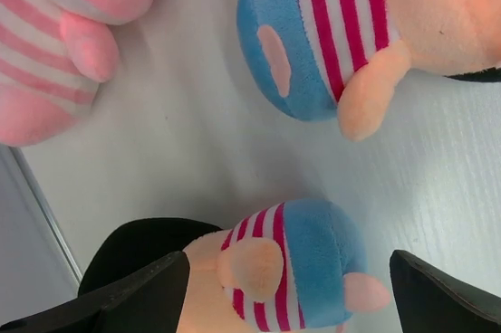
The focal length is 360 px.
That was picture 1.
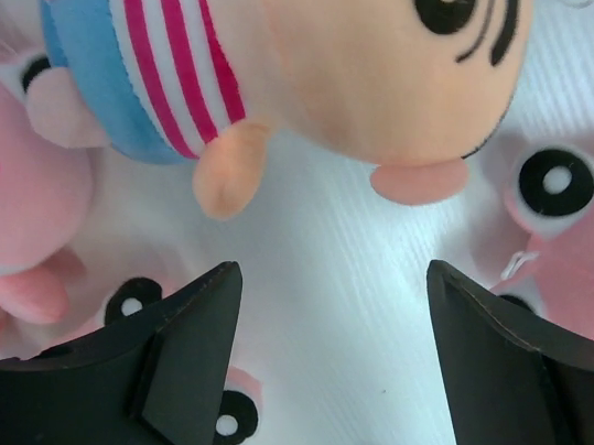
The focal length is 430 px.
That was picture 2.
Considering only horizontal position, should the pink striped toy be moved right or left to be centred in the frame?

left

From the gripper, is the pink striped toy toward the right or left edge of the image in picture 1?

right

